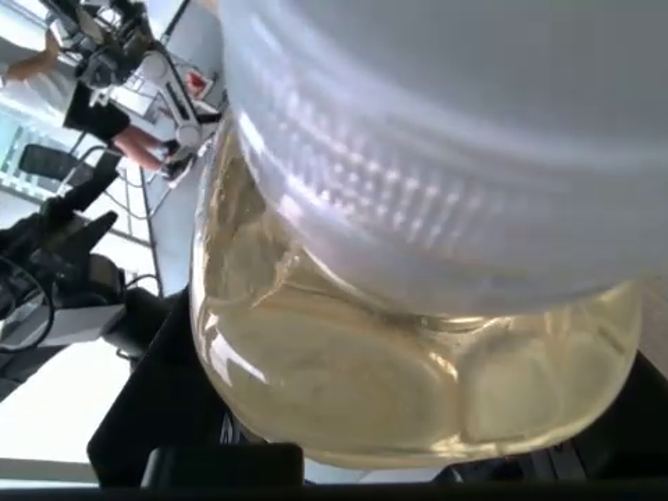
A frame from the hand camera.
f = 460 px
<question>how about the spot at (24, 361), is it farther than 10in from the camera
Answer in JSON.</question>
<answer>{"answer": true}</answer>
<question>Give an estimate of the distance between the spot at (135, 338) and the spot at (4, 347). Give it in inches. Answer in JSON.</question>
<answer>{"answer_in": 6.2}</answer>
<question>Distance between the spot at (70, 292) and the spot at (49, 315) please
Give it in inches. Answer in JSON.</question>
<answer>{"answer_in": 1.4}</answer>
